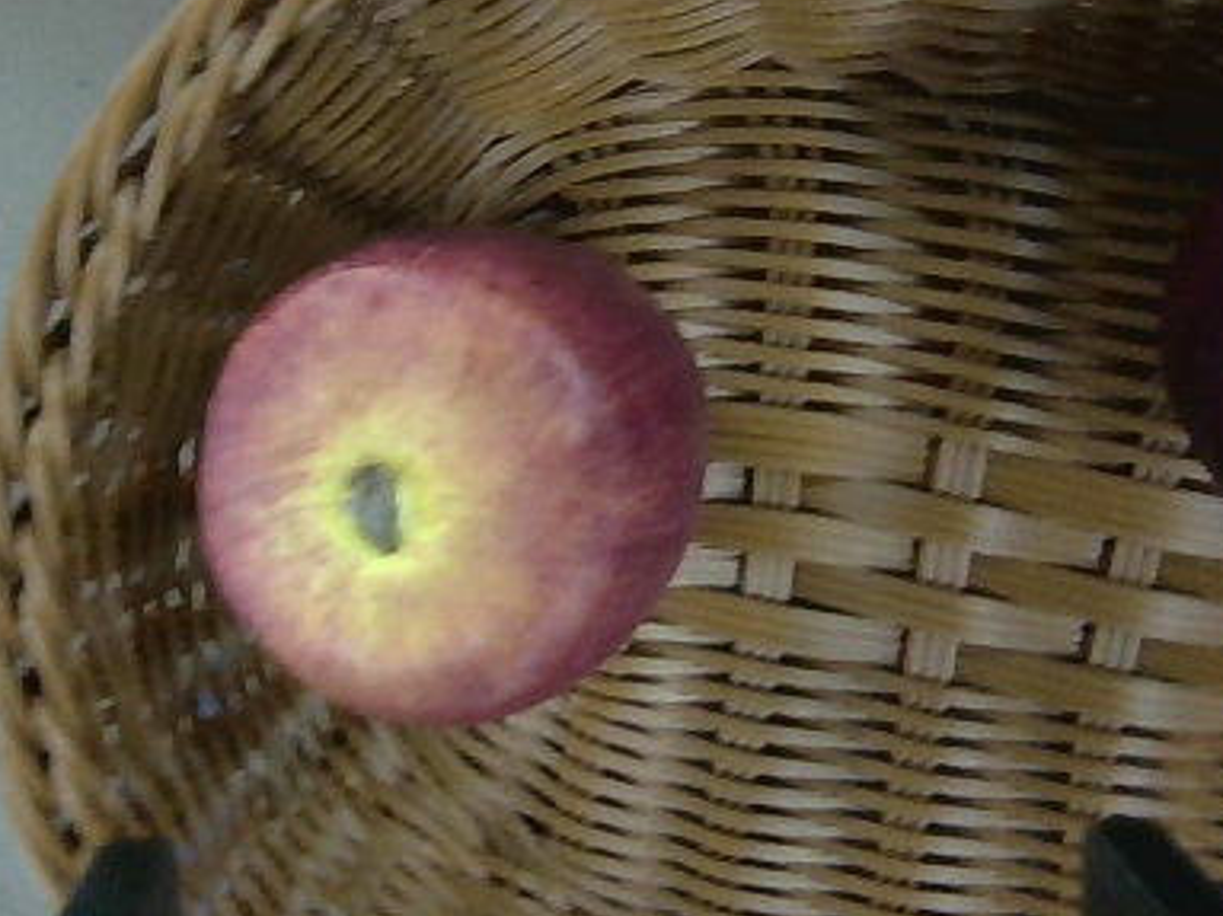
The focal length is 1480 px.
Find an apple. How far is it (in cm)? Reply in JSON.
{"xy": [451, 483], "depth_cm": 20.1}
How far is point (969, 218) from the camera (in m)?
0.252
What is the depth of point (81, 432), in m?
0.223
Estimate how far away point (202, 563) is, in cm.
25.2
